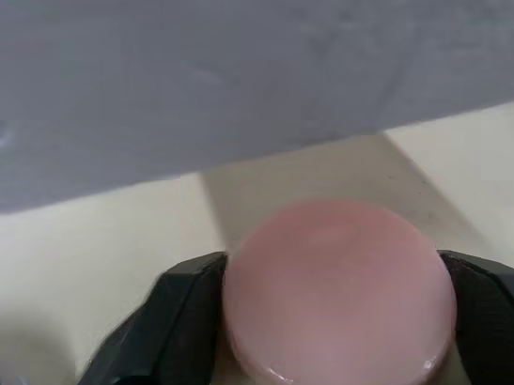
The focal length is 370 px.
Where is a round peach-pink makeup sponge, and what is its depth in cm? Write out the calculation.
Pixel: (339, 295)
Edge pixels: (251, 232), (424, 382)
Apparent span = √((424 − 251)² + (382 − 232)²) = 229 px
Actual span ≈ 5.4 cm
Depth = focal length × actual span / apparent span = 370 × 5.4 / 229 = 8.7 cm
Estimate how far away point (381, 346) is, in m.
0.077
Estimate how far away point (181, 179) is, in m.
0.137
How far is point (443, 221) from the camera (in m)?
0.125
